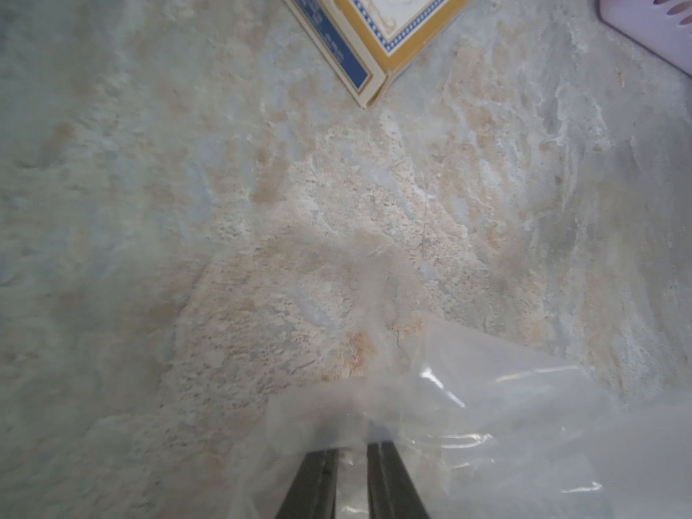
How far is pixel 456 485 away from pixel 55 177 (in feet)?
0.516

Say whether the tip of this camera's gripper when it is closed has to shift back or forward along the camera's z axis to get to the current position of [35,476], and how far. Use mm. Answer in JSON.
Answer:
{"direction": "back", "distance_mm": 24}

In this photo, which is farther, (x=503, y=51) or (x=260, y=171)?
(x=503, y=51)

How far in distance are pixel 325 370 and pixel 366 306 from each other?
2.5 cm

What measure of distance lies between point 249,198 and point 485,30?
12.8 cm

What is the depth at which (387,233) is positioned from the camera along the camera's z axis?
0.108 m

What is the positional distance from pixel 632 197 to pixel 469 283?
0.457 ft

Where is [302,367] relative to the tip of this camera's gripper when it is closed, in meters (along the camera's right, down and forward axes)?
(-0.017, -0.021, 0.001)

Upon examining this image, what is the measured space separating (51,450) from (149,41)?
0.333 ft

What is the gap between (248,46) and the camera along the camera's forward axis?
0.303 ft

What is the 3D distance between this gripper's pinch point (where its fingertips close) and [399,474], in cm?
2.8

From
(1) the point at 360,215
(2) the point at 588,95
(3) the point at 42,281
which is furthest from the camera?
(2) the point at 588,95

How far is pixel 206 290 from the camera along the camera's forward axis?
0.085 m

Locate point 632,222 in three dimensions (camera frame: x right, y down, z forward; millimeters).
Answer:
(174, -21, 171)

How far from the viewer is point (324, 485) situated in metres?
0.066

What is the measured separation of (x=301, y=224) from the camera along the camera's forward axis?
96 mm

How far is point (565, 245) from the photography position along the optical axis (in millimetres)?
147

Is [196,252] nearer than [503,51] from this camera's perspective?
Yes

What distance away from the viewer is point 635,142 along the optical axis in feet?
0.575

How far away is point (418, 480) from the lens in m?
0.103

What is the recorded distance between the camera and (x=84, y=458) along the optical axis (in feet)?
0.237

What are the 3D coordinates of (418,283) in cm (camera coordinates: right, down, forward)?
(2.9, 0.9, 11.2)

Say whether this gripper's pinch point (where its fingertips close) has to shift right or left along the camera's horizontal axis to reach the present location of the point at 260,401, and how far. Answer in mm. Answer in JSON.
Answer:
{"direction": "left", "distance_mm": 29}

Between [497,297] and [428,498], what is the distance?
0.081 m

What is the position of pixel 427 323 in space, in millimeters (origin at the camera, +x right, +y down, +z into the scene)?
(32, 24, 113)

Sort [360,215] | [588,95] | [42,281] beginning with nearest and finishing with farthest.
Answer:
[42,281], [360,215], [588,95]
